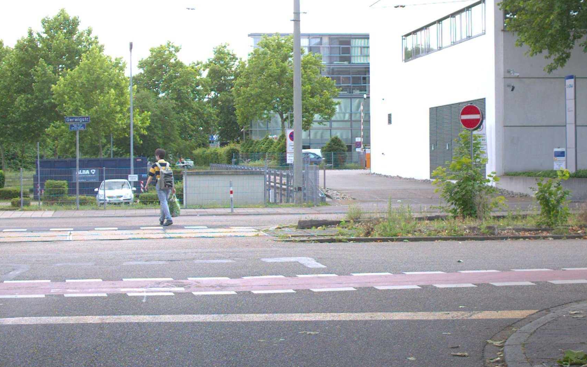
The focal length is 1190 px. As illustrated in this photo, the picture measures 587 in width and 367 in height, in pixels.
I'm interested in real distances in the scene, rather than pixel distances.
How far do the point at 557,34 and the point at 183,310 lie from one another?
28.6m

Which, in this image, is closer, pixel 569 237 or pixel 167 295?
pixel 167 295

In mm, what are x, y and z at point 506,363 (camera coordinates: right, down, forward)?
(1654, 1389, 9252)

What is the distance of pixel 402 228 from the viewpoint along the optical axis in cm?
2274

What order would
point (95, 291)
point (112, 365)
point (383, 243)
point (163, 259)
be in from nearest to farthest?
point (112, 365), point (95, 291), point (163, 259), point (383, 243)

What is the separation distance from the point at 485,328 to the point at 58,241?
528 inches

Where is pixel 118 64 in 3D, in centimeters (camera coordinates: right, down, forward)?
(-1116, -751, 7560)

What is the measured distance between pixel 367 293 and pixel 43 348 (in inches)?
195

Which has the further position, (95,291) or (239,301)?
(95,291)

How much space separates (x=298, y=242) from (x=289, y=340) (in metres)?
11.5

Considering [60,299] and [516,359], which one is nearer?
[516,359]

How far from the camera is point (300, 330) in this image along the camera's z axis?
10676 millimetres

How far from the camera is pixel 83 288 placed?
1400 cm

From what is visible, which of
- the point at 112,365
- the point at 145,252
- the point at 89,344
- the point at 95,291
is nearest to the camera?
the point at 112,365

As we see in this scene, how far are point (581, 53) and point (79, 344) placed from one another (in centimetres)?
3040

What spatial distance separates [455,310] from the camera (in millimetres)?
12168

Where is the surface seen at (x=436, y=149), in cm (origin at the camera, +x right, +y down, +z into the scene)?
(678, -160, 5632)

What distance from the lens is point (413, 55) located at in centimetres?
6065

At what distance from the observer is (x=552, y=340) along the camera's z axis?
10096mm

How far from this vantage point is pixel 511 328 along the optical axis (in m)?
10.9

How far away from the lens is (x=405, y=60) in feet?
205

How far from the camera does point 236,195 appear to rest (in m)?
42.6

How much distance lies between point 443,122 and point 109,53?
2878 centimetres
